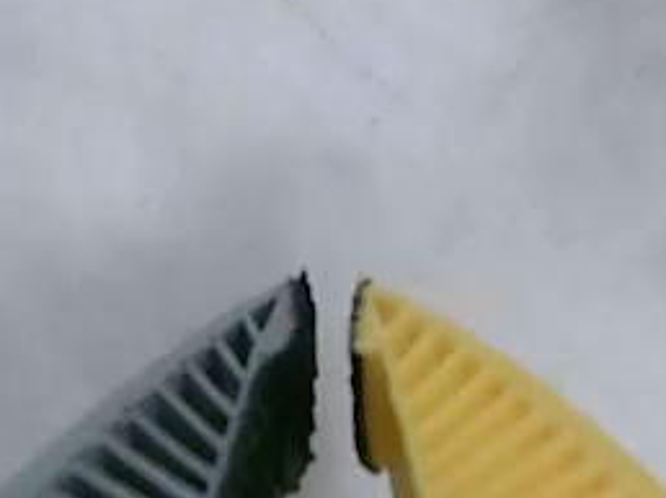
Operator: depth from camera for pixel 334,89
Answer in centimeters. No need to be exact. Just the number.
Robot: 18
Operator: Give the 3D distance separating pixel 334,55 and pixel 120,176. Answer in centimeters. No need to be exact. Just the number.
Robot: 4
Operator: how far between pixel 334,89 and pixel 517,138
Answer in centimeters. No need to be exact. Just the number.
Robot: 3
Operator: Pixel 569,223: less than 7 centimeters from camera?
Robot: No
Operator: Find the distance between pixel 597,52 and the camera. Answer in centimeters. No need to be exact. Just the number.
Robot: 17
